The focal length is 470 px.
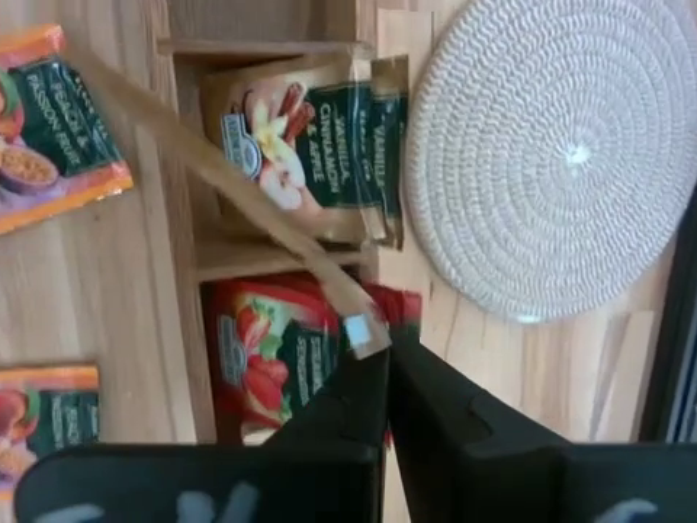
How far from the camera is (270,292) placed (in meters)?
0.18

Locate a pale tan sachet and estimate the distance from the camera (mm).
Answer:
(310, 146), 169 mm

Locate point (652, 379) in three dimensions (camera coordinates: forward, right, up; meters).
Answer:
(0.338, 0.218, -0.085)

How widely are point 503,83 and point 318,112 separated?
116mm

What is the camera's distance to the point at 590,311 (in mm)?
303

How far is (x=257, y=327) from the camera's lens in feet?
0.61

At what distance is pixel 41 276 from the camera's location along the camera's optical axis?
0.19 meters

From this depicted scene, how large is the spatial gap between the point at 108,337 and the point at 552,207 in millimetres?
237

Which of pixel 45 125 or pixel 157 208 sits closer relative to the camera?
pixel 45 125

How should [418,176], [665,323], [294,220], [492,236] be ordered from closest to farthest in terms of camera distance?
1. [294,220]
2. [418,176]
3. [492,236]
4. [665,323]

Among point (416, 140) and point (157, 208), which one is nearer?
point (157, 208)

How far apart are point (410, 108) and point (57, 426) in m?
0.22

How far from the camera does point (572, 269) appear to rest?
27.8 centimetres

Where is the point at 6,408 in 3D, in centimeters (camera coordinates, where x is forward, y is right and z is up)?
(19.8, -14.8, -6.4)

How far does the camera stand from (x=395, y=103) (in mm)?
159

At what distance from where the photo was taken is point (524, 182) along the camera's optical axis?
25.2 centimetres

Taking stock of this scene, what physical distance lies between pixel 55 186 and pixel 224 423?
4.64 inches

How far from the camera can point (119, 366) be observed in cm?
21.4
